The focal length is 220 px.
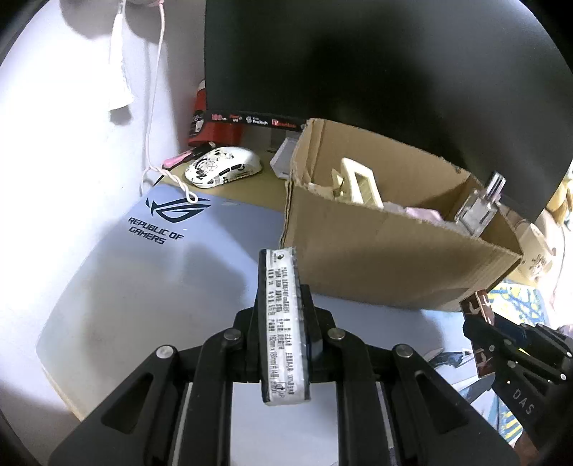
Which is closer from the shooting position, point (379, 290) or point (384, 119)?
point (379, 290)

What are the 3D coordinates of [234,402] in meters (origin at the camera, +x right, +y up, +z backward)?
(-0.035, -0.118, -0.121)

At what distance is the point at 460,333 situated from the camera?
166 millimetres

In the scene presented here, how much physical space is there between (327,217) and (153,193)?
25.7 cm

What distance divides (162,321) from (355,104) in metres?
0.284

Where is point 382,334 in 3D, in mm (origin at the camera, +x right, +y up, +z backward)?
(88, -87, -168)

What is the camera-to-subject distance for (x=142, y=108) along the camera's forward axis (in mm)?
243

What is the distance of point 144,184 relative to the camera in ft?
0.994

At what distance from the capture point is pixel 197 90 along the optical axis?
35.6cm

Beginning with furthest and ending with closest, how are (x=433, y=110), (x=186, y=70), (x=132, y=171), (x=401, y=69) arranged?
(x=186, y=70) > (x=132, y=171) > (x=433, y=110) > (x=401, y=69)

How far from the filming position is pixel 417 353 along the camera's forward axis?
0.062 m

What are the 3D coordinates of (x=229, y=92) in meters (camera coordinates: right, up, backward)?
(-0.063, 0.167, -0.214)

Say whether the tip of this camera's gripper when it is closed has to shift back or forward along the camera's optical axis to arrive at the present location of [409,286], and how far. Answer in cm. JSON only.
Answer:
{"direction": "forward", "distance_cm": 2.5}

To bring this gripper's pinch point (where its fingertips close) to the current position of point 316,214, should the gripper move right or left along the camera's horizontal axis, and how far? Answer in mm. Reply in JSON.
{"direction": "right", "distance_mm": 20}

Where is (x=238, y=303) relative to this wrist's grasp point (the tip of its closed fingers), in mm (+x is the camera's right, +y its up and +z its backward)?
(-37, -23, -49)

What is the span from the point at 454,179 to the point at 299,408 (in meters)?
0.307

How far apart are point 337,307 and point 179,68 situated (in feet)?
1.441

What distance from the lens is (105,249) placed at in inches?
7.70

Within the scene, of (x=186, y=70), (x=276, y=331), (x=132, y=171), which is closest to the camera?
(x=276, y=331)

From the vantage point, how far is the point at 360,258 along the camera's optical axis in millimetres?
145

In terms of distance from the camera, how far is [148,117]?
0.862 ft

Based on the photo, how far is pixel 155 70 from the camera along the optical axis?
0.753 feet

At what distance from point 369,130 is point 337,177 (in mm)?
89

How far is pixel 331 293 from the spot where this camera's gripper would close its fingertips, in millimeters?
71

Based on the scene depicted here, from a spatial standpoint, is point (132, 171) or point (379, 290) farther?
point (132, 171)

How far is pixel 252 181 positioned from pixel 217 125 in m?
0.138

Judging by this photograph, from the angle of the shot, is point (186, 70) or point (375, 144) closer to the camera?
point (375, 144)
